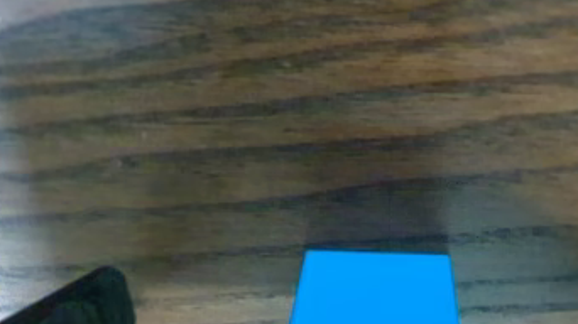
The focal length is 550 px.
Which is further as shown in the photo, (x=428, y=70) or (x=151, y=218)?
(x=151, y=218)

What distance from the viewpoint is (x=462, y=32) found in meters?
0.077

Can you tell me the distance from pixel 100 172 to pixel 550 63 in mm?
75

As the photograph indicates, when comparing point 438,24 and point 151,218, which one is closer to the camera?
point 438,24

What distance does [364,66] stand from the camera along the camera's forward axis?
3.25 inches

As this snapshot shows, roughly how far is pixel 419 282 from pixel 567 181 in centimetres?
3.0

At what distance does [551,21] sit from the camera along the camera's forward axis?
7.4 cm

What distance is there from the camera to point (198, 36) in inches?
3.34

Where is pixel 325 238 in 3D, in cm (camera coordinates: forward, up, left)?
(9.9, -1.3, -0.7)

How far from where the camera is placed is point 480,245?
94 millimetres

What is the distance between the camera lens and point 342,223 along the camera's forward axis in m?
0.096

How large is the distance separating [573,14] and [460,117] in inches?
0.89

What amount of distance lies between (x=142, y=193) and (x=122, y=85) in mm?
20

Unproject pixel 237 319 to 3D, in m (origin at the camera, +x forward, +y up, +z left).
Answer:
(0.111, -0.030, 0.009)

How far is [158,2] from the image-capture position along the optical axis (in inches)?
3.29

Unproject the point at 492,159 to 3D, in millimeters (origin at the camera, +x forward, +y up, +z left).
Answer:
(86, 0, -33)

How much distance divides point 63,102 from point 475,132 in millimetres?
66

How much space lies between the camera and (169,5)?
84 mm

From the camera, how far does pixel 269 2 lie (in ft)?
0.264
